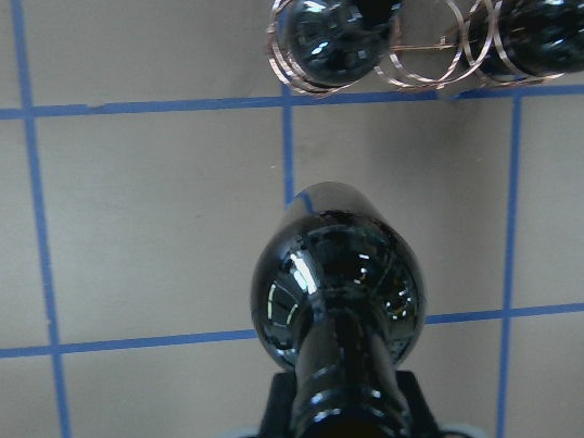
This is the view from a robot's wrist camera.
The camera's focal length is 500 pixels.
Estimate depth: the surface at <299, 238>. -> Roughly 20.5 cm.
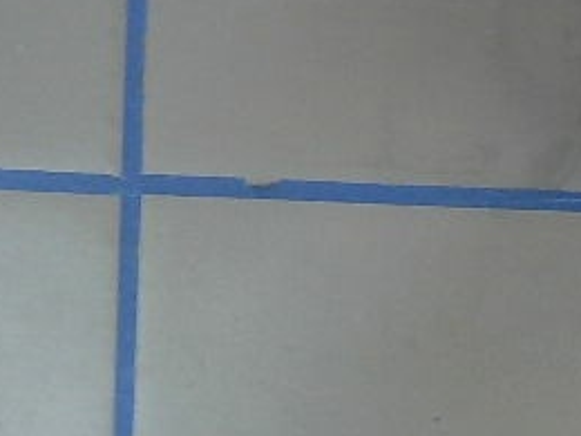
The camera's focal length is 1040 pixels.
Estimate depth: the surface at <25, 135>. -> Roughly 51.2 cm.
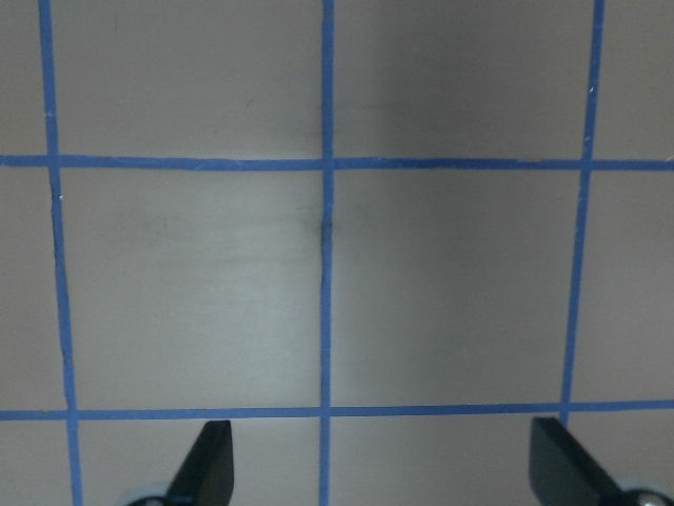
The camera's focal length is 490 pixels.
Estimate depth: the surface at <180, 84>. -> Roughly 42.4 cm.
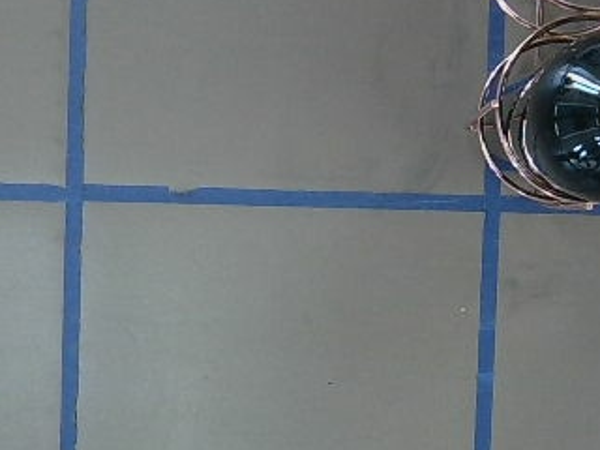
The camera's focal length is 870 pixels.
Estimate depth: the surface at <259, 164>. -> Roughly 51.6 cm.
